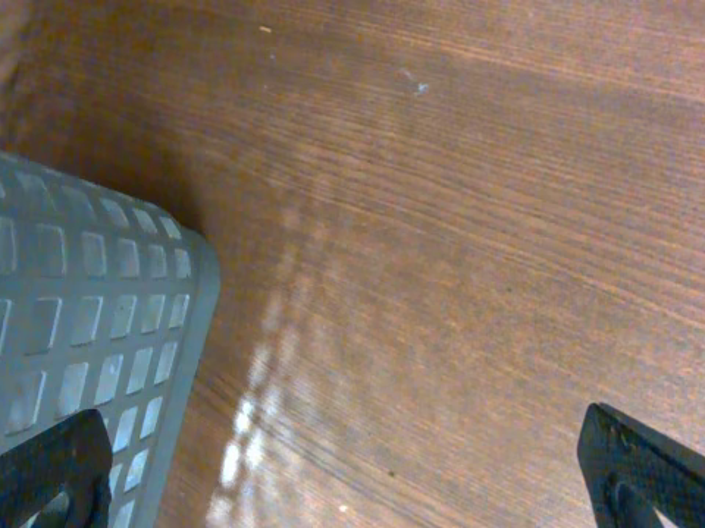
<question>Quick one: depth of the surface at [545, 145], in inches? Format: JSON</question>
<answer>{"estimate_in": 10.4}</answer>
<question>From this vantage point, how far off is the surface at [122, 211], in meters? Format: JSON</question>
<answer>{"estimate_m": 0.252}</answer>
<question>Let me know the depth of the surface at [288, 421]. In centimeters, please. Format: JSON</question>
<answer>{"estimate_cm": 31.9}</answer>
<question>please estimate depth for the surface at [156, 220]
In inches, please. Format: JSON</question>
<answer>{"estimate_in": 11.3}</answer>
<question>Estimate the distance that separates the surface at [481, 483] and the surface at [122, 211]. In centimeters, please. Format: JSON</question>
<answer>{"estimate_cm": 24.8}</answer>
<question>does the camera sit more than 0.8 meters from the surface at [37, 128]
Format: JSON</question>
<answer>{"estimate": false}</answer>
